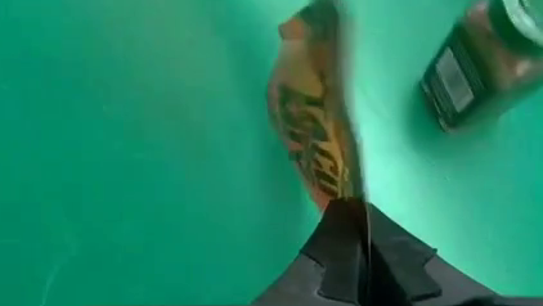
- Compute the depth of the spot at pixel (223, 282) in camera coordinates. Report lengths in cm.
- 24.0 cm
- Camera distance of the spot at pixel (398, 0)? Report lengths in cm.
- 27.4 cm
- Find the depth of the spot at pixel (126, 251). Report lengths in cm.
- 24.9 cm
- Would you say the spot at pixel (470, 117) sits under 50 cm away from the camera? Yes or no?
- yes
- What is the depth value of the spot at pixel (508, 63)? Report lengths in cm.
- 16.7 cm
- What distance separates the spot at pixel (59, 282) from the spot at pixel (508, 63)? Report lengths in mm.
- 257 mm
